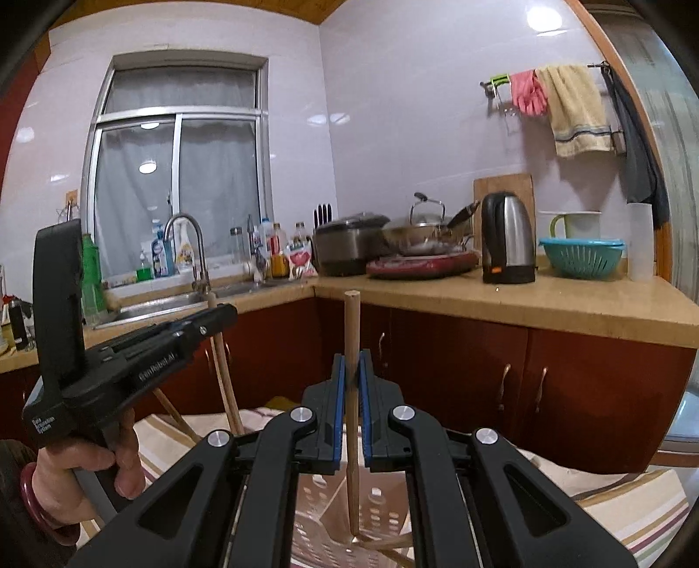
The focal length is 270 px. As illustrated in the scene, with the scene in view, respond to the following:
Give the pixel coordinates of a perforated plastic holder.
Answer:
(318,511)

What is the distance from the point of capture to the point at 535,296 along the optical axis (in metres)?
0.433

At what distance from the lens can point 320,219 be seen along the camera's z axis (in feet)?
4.099

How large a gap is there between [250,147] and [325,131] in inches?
20.01

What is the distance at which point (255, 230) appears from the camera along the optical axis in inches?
49.59

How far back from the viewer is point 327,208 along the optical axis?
1.256 meters

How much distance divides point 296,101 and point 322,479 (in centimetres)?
189.4

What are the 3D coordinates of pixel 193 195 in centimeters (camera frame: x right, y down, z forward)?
(-89.8, -56.4, 125.2)

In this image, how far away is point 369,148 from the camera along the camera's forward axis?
1.346 m

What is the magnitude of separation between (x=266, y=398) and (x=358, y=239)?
661 mm

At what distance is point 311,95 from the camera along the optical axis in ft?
4.767

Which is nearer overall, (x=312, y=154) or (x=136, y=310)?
(x=136, y=310)

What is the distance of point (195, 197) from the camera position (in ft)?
4.135

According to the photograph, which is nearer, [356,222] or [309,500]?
[309,500]

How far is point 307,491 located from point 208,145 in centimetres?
173.3

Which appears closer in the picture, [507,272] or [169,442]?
[169,442]

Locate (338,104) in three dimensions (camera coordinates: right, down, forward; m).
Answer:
(-0.088, -1.259, 1.451)

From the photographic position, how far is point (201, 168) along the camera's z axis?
1266 mm
